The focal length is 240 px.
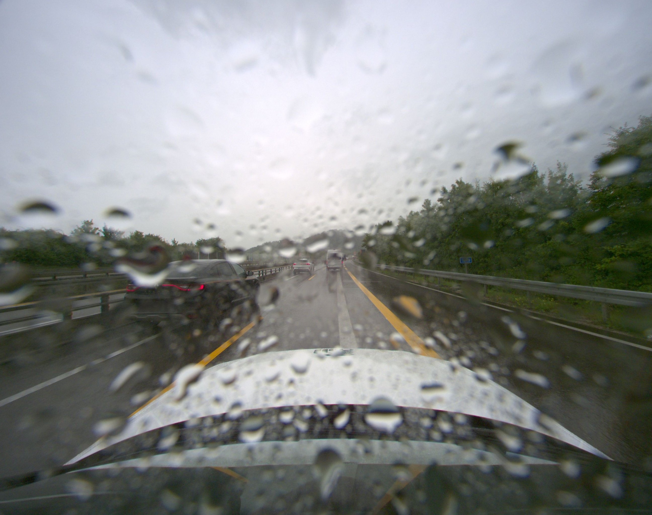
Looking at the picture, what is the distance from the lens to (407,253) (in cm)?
3009

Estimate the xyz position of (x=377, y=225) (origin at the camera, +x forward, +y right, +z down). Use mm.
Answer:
(59763, 11481, -7438)

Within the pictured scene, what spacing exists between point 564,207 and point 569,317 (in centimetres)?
790

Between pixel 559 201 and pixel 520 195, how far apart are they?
253cm

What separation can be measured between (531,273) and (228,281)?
1301 cm

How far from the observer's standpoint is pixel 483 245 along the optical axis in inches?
597

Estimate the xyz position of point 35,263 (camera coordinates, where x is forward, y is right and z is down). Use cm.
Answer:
(3058, -3696, 94)

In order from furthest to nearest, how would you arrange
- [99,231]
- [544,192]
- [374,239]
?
[374,239] → [99,231] → [544,192]

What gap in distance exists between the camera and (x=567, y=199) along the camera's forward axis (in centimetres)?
1108

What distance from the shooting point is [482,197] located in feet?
49.4

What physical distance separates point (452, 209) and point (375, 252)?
1584 inches

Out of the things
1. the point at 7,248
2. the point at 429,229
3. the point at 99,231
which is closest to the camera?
the point at 429,229

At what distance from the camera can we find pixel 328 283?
92.4ft

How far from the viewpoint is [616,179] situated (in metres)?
8.48

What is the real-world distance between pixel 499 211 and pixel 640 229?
565 cm

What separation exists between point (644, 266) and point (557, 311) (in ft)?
13.9

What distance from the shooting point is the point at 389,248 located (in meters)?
40.2

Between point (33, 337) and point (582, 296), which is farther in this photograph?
point (582, 296)

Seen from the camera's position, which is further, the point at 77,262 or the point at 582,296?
the point at 77,262

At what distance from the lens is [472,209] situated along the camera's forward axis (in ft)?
54.5

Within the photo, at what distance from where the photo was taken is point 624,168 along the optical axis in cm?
833

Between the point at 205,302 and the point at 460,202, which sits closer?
the point at 205,302

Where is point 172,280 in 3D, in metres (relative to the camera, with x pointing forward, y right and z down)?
(4.45, -2.87, 0.44)
